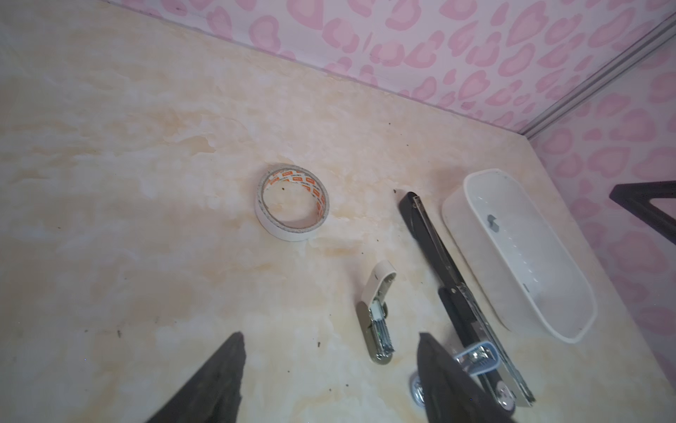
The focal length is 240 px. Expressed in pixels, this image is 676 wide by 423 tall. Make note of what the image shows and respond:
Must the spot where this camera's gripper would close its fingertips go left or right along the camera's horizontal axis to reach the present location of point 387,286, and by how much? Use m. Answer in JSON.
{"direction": "right", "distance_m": 0.062}

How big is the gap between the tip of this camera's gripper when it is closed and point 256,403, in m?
0.174

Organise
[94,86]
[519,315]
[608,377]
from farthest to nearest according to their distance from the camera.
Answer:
[608,377] → [519,315] → [94,86]

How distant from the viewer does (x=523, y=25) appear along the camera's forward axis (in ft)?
1.576

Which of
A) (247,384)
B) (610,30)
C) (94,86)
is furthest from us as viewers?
(610,30)

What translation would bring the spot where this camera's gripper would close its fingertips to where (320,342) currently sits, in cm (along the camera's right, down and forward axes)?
(-0.8, 8.1, 16.0)

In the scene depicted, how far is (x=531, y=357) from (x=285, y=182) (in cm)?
43.4

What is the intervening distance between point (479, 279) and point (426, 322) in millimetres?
127

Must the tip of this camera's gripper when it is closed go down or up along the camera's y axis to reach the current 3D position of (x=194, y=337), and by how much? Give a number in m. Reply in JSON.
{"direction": "down", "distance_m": 0.058}

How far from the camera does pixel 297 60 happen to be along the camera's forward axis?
0.484 metres

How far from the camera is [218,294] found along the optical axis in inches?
9.37

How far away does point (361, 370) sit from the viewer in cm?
25.7

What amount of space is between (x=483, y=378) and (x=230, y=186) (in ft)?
1.278

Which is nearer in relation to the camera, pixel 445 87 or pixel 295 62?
pixel 295 62

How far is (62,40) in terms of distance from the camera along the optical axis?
29.7 centimetres

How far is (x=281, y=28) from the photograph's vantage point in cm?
43.4

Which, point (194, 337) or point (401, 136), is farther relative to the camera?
point (401, 136)

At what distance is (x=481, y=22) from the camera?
465mm

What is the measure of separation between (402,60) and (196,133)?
44.1cm

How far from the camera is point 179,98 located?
1.058ft

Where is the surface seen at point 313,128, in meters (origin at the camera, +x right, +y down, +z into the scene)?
(-0.026, -0.128, 0.392)

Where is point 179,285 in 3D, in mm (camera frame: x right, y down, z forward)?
(-145, 68, 229)

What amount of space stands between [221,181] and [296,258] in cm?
12.8

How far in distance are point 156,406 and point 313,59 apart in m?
0.539

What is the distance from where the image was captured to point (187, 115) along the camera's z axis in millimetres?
315

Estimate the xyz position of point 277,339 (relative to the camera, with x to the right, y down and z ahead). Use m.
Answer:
(-0.052, 0.122, 0.240)
